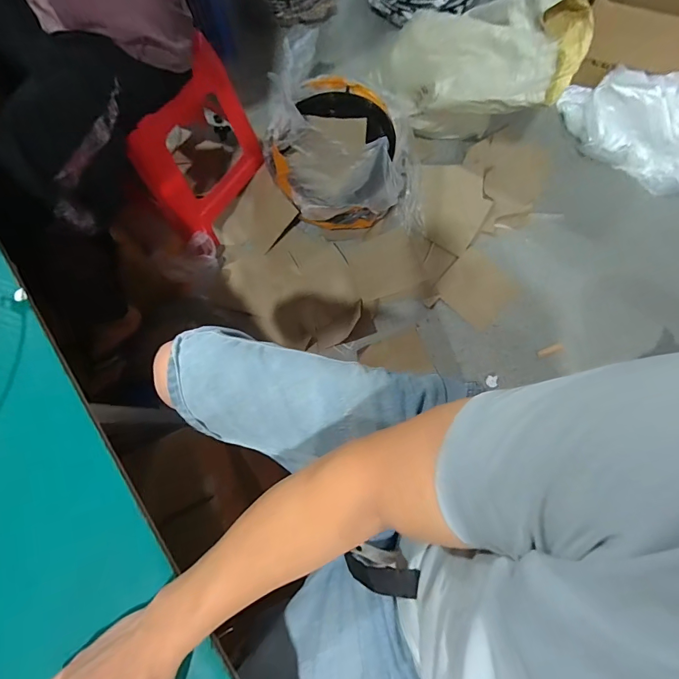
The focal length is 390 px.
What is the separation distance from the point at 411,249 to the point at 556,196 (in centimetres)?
49.9

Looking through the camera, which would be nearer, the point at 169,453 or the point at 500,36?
the point at 169,453

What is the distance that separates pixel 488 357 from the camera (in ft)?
3.74

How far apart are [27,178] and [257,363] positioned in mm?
467

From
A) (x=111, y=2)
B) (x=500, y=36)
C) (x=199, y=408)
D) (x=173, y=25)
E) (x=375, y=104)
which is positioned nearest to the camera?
(x=199, y=408)

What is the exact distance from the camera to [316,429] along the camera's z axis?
444 millimetres

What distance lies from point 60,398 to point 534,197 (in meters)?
1.32

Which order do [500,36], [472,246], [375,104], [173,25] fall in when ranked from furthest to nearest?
1. [472,246]
2. [375,104]
3. [500,36]
4. [173,25]

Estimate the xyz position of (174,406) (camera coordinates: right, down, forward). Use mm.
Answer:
(-205, 83, 483)

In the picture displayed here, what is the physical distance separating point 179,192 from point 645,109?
129.0cm

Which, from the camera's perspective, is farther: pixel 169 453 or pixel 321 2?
pixel 321 2

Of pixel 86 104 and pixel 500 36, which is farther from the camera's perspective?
pixel 500 36

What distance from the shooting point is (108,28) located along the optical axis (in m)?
0.59

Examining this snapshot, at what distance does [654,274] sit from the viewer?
1200mm

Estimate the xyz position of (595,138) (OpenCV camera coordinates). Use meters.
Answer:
(0.767, -0.602, 1.167)

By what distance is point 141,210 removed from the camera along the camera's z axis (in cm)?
104.1

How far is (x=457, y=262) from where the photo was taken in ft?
3.93

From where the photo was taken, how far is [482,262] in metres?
1.19

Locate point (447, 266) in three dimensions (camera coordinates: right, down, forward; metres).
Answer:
(0.329, -0.224, 1.191)

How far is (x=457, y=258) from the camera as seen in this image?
1.20 m

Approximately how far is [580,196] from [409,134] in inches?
23.62

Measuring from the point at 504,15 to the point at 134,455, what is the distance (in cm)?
120.8

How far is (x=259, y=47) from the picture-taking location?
4.404 ft
